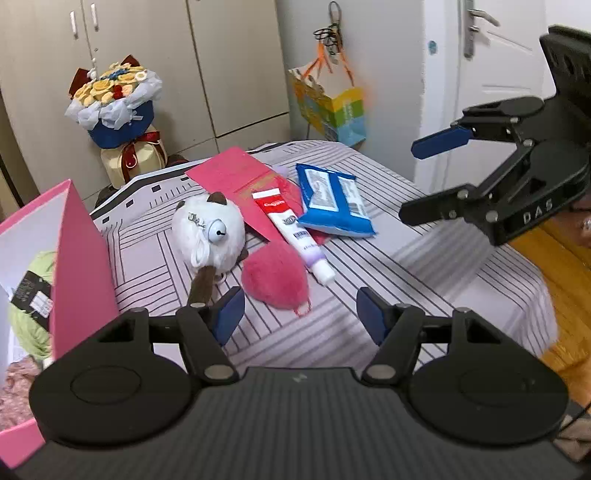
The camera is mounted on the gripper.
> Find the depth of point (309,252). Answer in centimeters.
Roughly 25.5 cm.
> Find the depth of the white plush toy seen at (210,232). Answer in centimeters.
22.5 cm from the camera.
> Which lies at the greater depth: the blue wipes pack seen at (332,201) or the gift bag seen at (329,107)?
The gift bag is deeper.
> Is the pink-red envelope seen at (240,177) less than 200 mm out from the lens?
nope
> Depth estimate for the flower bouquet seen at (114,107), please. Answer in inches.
19.2 in or so.
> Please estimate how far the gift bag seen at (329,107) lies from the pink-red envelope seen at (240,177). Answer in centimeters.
The distance is about 47.8 cm.
